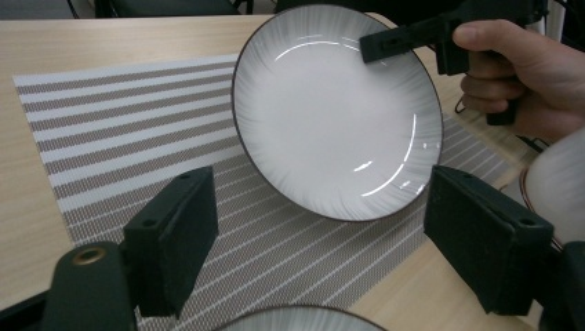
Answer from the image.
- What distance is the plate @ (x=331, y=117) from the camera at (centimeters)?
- About 26.0 cm
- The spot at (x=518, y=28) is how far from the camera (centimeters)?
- About 21.9 cm
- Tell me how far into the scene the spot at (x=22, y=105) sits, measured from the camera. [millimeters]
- About 236 mm
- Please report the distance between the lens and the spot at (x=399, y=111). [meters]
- About 0.279 m
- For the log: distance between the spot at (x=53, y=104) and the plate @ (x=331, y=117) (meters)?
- About 0.233 m
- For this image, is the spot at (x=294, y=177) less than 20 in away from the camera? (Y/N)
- Y
